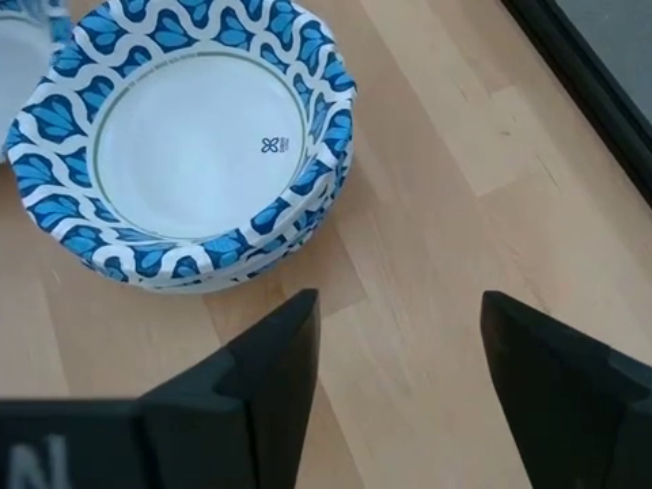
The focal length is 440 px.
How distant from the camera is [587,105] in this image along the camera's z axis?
0.976 ft

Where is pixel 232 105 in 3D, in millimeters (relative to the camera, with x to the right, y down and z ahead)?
(-56, -85, 273)

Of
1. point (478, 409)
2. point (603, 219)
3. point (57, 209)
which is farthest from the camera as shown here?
point (603, 219)

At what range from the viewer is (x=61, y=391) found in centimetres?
26.9

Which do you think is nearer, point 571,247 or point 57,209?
point 57,209

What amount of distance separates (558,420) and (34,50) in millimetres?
410

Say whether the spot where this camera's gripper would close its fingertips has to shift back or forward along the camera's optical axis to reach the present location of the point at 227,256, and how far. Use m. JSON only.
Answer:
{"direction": "forward", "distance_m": 0.083}

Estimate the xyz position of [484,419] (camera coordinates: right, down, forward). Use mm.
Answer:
(91, 100, 247)

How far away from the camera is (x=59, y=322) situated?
0.28m

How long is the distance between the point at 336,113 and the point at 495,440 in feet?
0.65

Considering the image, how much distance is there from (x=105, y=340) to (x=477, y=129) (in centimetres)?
27.7

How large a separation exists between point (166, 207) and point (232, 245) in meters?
0.09

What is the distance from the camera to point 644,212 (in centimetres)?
27.5

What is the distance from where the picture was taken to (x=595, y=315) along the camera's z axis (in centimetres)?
25.9

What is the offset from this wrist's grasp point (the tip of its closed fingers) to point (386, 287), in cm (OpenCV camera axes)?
(2.0, 0.8, 16.5)

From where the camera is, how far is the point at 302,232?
0.706ft

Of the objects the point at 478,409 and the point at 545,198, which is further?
the point at 545,198

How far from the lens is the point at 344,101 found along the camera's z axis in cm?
21.4

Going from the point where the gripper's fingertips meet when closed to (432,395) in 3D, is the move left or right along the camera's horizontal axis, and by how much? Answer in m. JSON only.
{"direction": "right", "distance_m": 0.045}

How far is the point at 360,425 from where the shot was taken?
252 mm

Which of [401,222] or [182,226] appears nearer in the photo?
[182,226]

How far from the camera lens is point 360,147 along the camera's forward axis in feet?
0.99

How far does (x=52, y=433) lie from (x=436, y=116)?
0.31 m

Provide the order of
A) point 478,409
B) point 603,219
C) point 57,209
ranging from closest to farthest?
point 57,209, point 478,409, point 603,219

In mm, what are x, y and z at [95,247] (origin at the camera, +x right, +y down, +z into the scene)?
(-103, 2, 204)

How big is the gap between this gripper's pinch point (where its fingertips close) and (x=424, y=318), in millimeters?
166

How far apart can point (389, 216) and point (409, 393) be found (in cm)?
11.0
